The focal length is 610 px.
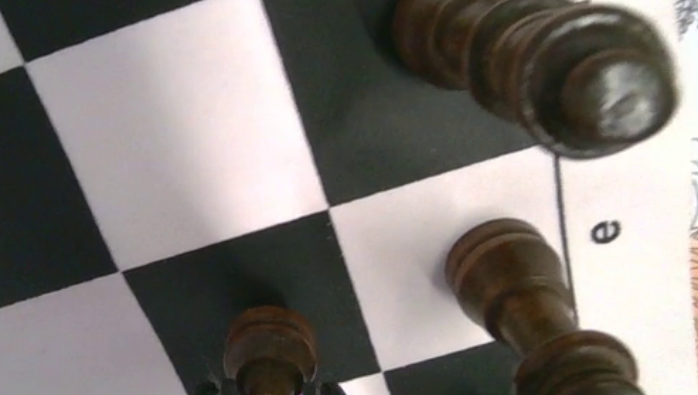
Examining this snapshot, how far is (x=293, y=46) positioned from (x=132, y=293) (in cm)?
5.1

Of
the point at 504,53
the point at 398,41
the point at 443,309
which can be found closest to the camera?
the point at 504,53

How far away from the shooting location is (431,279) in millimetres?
112

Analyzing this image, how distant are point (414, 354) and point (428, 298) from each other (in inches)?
0.50

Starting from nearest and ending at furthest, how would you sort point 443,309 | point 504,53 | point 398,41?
1. point 504,53
2. point 398,41
3. point 443,309

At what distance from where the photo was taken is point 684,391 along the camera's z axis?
0.13 metres

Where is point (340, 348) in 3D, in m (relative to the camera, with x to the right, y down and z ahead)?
(-0.002, 0.028, 0.115)

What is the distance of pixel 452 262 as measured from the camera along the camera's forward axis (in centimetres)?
10.9

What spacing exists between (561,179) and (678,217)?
0.02m

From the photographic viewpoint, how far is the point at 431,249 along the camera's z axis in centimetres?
10.9

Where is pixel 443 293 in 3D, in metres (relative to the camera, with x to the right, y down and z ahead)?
(0.016, 0.017, 0.114)

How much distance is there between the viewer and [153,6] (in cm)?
8.6

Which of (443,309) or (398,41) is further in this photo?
(443,309)

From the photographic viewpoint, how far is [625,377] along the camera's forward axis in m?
0.08

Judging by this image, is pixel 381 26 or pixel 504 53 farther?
pixel 381 26

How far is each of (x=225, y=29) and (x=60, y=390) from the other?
0.07m

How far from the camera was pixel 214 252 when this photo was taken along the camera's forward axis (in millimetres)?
103

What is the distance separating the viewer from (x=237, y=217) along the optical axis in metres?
0.10

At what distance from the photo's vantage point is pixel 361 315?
11.3cm

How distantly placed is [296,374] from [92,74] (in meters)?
0.06

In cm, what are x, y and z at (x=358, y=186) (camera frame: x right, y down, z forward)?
(0.1, -0.2, 10.2)

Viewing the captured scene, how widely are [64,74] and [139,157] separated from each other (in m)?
0.02

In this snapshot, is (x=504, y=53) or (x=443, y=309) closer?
(x=504, y=53)
